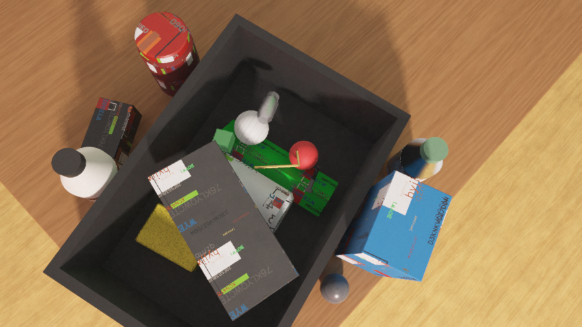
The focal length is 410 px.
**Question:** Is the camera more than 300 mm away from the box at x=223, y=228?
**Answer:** yes

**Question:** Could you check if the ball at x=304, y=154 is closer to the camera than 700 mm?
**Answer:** yes

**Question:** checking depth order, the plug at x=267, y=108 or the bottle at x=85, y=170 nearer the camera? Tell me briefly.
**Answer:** The bottle, it seems.

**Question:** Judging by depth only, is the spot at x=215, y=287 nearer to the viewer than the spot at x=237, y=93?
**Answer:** yes

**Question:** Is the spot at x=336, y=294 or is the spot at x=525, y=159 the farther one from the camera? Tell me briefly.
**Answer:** The spot at x=525, y=159 is deeper.

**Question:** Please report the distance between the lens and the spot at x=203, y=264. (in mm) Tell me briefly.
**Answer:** Depth: 428 mm.

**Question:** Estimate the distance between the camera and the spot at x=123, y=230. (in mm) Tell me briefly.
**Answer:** I'd say 555 mm.

